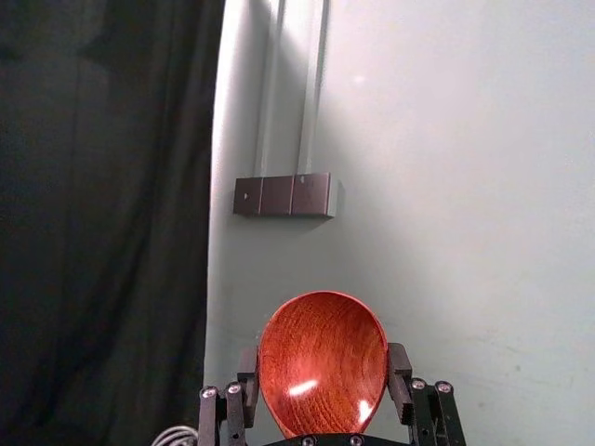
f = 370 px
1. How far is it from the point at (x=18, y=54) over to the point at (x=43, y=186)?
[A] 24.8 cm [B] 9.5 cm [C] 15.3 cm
A
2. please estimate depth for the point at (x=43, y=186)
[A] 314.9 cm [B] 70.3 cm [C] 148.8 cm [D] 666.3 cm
B
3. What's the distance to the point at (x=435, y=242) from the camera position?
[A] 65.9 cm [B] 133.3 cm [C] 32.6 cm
A
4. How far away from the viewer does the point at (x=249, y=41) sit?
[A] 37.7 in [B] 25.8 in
A
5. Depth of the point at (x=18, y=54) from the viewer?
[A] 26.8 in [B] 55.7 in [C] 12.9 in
A
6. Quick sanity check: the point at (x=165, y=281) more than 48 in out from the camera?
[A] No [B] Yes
A
